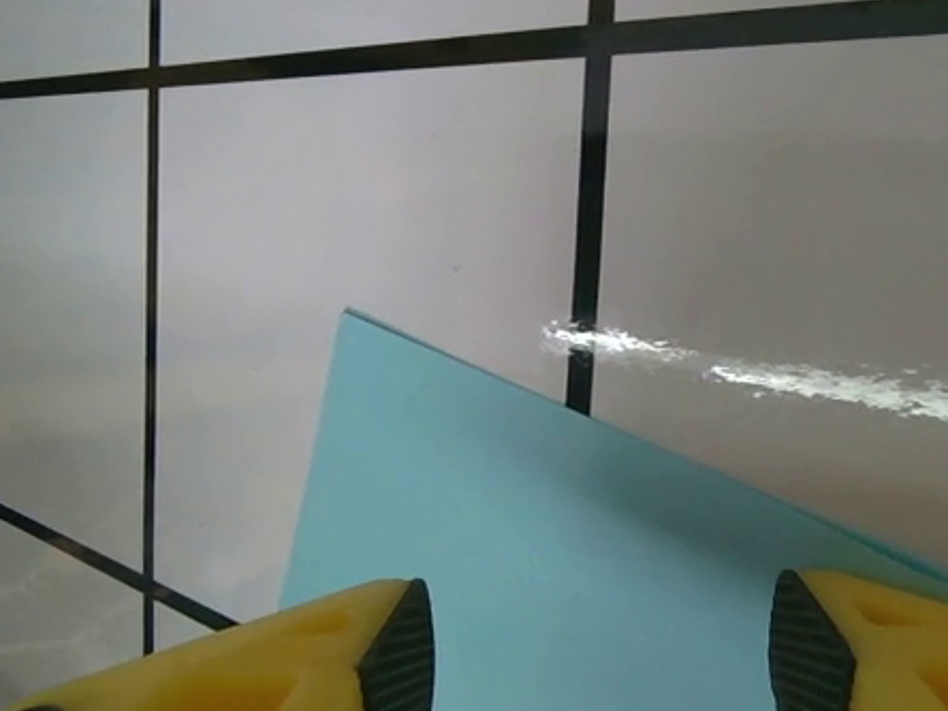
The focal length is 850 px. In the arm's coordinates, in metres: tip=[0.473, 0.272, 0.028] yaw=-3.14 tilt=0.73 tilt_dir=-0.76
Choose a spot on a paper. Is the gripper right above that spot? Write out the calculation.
Paper: at (607, 579)
Going straight down, the gripper lands at: (656, 589)
Offset right in the image ≈ -0.007 m
Offset up in the image ≈ 0.000 m
Image right, in the arm's axes = (cos(yaw), sin(yaw)) = (cos(-3.14), sin(-3.14)) = (-1.000, -0.002)
Image up, in the arm's axes = (-sin(yaw), cos(yaw)) = (0.002, -1.000)
Move = offset right · image right + offset up · image up = -0.007 · (-1.000, -0.002) + 0.000 · (0.002, -1.000) = (0.007, 0.000) m
Goal = tip + move = (0.473, 0.272) + (0.007, 0.000) = (0.480, 0.272) m
Length of the move = √(0.007² + 0.000²) = 0.007 m
Lined up (within 0.02 m)? 0.007 < 0.02, so yes
